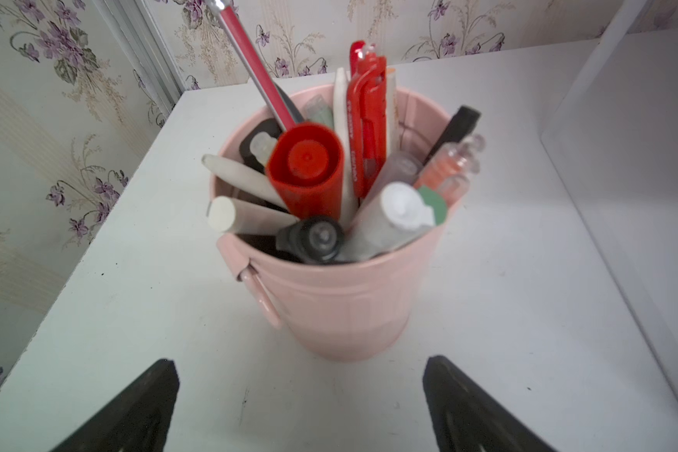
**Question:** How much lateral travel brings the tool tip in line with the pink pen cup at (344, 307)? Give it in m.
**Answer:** right 0.014 metres

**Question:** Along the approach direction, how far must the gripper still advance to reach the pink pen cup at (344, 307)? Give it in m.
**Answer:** 0.006 metres

